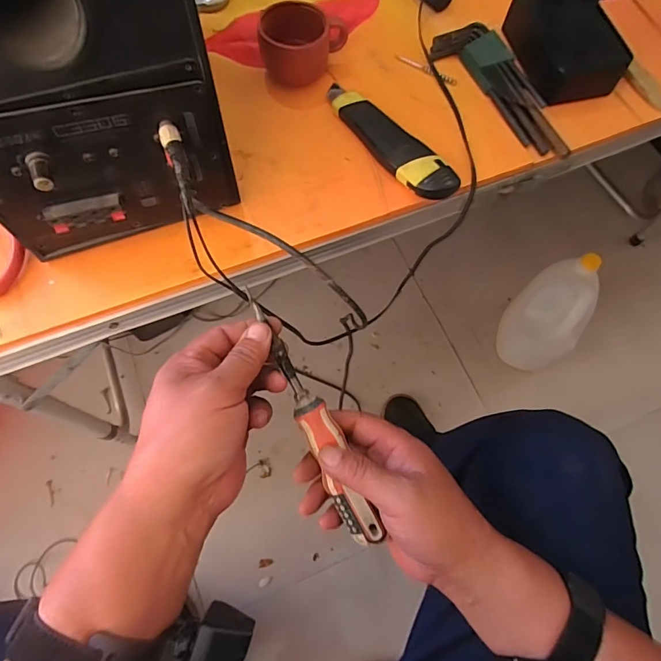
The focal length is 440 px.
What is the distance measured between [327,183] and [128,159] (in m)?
0.17

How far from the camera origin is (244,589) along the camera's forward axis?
2.440ft

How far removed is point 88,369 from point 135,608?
0.67 meters

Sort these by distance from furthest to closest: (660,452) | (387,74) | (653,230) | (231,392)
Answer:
1. (653,230)
2. (660,452)
3. (387,74)
4. (231,392)

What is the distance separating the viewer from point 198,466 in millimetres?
249

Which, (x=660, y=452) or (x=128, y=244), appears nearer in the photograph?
(x=128, y=244)

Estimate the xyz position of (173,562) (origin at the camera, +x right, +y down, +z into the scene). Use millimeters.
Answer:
(-86, 128, 244)

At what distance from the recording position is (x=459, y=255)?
37.69 inches

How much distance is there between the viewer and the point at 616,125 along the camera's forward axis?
1.427ft

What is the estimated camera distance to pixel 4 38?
227 mm

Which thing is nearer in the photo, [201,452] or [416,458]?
[201,452]

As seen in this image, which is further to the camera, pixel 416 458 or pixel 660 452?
pixel 660 452

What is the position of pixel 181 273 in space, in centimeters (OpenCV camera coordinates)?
(-12.1, -4.6, 35.9)

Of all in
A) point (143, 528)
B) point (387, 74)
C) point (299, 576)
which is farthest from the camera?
point (299, 576)

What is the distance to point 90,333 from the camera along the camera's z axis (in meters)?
0.36

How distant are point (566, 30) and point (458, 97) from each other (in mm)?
110

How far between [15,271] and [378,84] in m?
0.37

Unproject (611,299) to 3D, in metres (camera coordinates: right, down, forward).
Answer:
(0.627, -0.070, 0.987)

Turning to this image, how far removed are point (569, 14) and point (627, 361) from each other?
28.18 inches

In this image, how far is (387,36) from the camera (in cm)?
45.2

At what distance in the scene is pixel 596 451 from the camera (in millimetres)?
361

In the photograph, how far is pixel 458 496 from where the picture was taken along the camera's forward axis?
29.2 centimetres

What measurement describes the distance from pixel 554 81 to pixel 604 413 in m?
0.68
